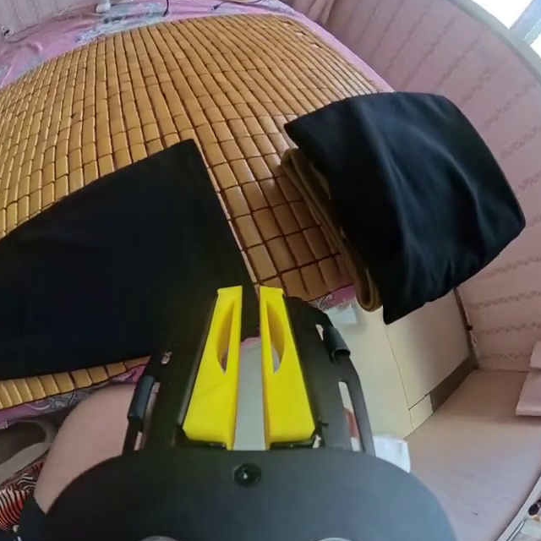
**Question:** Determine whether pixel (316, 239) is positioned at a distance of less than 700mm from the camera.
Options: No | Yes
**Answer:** Yes

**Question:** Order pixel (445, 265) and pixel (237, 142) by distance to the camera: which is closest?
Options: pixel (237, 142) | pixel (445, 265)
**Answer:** pixel (445, 265)

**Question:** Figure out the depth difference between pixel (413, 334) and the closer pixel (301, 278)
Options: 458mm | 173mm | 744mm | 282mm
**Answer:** 744mm

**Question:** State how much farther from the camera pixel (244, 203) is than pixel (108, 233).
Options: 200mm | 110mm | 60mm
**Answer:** 60mm

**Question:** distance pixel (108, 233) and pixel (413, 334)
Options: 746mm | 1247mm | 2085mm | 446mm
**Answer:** 1247mm

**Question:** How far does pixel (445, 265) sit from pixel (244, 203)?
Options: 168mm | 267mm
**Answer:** 267mm

